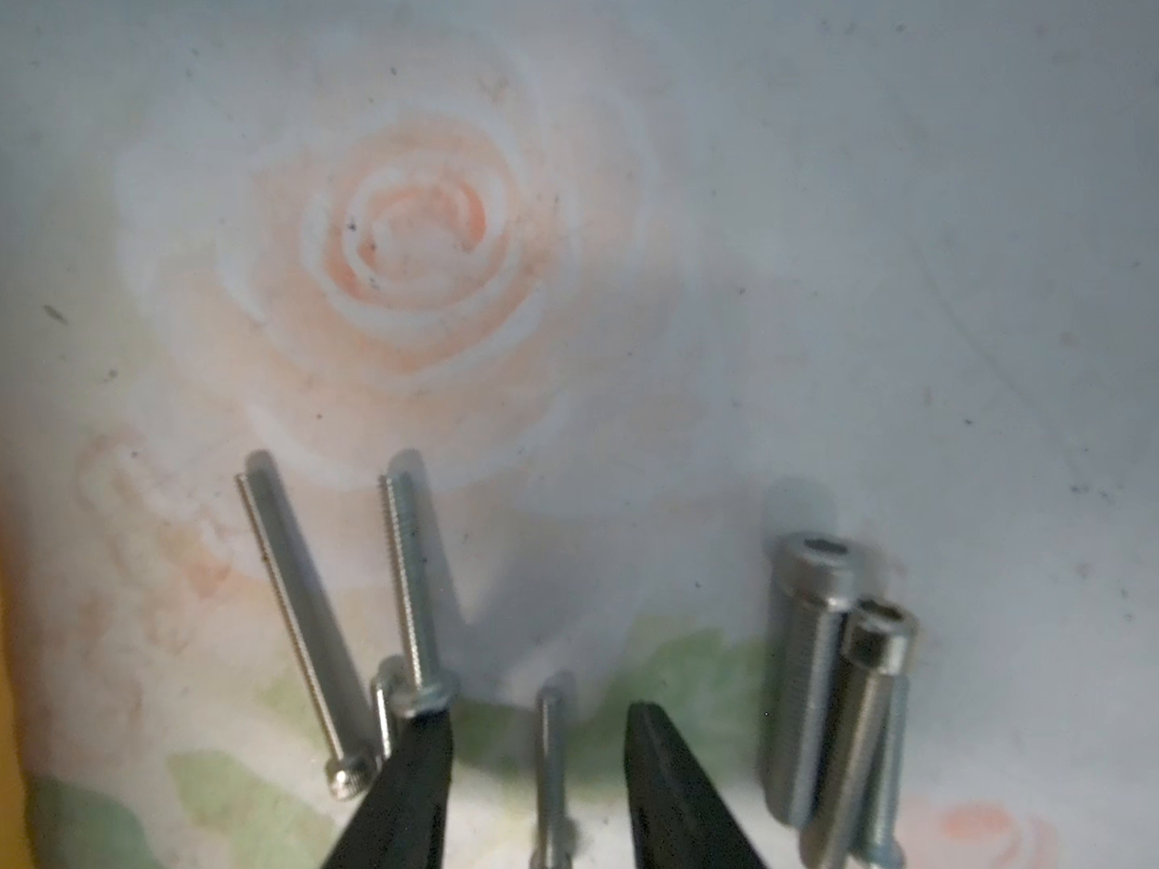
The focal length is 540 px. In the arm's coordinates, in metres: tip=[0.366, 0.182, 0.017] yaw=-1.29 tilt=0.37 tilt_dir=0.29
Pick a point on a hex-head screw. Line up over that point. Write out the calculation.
Hex-head screw: at (428, 692)
Spot straight below the gripper: (527, 711)
Offset right in the image ≈ -0.018 m
Offset up in the image ≈ 0.005 m
Image right, in the arm's axes = (cos(yaw), sin(yaw)) = (cos(-1.29), sin(-1.29)) = (0.277, -0.961)
Image up, in the arm's axes = (-sin(yaw), cos(yaw)) = (0.961, 0.277)
Move = offset right * image right + offset up * image up = -0.018 * (0.277, -0.961) + 0.005 * (0.961, 0.277) = (0.000, 0.019) m
Goal = tip + move = (0.366, 0.182) + (0.000, 0.019) = (0.366, 0.201) m
Length of the move = sqrt(0.000^2 + 0.019^2) = 0.019 m
Lined up before moving (within 0.02 m)? 0.019 < 0.02, so yes
